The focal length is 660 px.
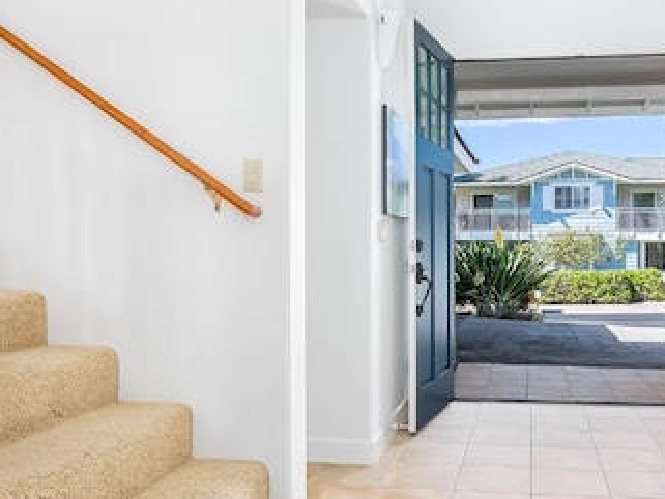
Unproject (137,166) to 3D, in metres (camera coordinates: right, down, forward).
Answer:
(-0.66, -0.29, 2.46)

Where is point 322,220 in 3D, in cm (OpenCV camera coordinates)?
(-4, -15, 342)

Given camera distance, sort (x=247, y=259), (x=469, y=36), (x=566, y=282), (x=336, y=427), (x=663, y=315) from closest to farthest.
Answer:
1. (x=247, y=259)
2. (x=336, y=427)
3. (x=469, y=36)
4. (x=663, y=315)
5. (x=566, y=282)

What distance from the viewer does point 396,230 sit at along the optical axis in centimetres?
382

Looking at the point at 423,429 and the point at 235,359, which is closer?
the point at 235,359

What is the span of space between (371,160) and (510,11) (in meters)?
1.86

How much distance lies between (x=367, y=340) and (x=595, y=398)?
2133mm

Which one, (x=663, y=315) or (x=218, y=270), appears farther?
(x=663, y=315)

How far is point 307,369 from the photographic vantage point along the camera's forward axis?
11.3ft

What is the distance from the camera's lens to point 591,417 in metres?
4.03

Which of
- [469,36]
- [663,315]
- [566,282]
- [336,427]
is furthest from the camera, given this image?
[566,282]

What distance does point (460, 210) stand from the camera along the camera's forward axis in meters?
16.6

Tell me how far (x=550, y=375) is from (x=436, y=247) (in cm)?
194

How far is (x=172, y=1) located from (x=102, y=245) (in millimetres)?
891

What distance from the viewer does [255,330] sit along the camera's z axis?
7.72 ft

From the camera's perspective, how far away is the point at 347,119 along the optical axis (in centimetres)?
335

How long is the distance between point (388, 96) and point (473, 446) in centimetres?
197

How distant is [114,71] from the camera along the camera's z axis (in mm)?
2494

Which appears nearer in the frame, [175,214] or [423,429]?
[175,214]

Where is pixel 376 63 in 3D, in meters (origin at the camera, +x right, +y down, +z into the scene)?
(0.24, -0.95, 3.40)

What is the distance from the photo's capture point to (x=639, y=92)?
620 centimetres

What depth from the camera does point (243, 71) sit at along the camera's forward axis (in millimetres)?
2363

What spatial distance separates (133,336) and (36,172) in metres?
0.67
